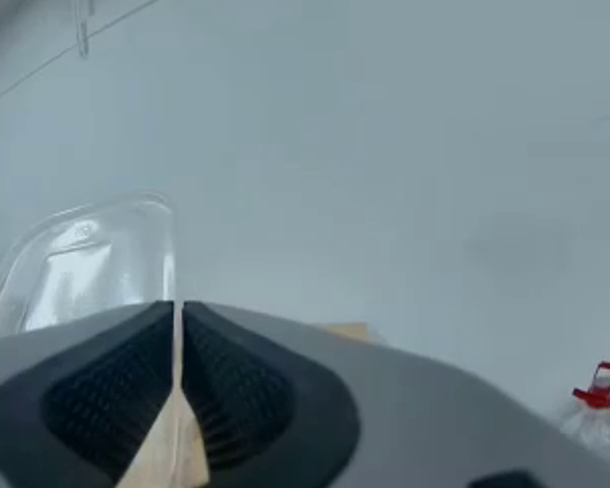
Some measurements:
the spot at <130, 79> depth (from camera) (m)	1.057
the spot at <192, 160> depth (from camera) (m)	1.072
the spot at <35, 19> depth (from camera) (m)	1.082
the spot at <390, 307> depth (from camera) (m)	1.040
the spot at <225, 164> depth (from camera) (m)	1.054
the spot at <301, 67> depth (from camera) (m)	0.968
